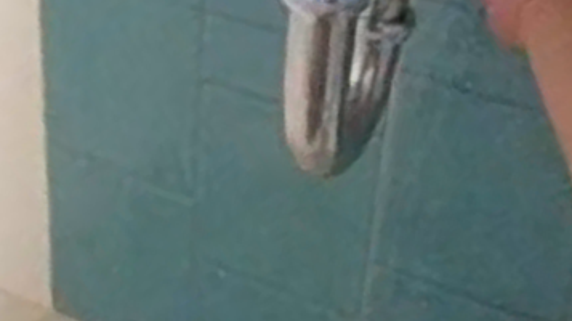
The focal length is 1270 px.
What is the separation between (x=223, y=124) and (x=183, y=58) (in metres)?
0.059

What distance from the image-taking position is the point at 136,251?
3.587ft

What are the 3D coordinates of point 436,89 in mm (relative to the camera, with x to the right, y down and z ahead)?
(102, -48, 867)

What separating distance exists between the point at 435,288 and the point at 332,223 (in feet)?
0.306

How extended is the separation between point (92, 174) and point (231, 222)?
0.134 meters

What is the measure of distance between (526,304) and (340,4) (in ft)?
1.352

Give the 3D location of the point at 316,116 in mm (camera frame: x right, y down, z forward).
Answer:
(15, -22, 630)

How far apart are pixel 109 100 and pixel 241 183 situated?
12.8 centimetres

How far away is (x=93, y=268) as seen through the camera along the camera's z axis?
112.0cm

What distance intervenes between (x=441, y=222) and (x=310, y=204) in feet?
0.361

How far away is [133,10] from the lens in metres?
0.976

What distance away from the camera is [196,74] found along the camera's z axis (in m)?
0.976

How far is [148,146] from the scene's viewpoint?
103.5 cm

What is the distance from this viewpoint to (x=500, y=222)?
0.913 meters

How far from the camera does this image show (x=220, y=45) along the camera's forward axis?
37.68 inches

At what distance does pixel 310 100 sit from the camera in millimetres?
623

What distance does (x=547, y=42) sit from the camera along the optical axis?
23.07 inches

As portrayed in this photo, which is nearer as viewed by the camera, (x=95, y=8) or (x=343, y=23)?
(x=343, y=23)

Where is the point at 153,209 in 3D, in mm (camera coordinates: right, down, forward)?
(-111, 41, 1064)
